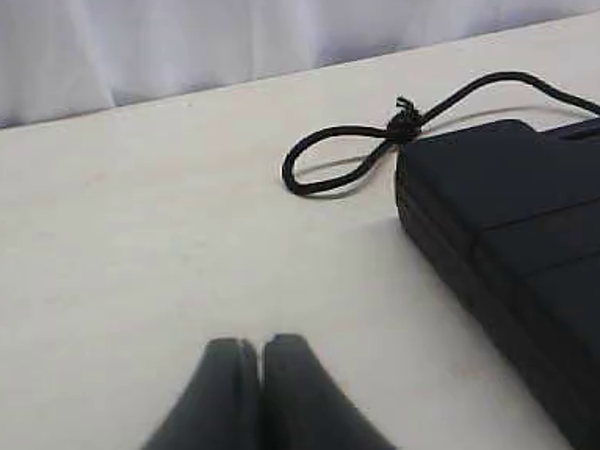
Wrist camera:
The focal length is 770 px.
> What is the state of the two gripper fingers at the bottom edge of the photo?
The gripper fingers appear to be closed or nearly closed.
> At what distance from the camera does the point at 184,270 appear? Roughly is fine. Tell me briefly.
Looks like 455 millimeters.
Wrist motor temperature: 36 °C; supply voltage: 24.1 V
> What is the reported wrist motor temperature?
36 °C
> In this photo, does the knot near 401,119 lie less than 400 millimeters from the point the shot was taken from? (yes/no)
No
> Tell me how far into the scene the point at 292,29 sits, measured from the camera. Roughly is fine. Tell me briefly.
I'd say 680 millimeters.
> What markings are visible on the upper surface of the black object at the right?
Thin straight lines or seams
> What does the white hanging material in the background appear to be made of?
It appears to be made of fabric.
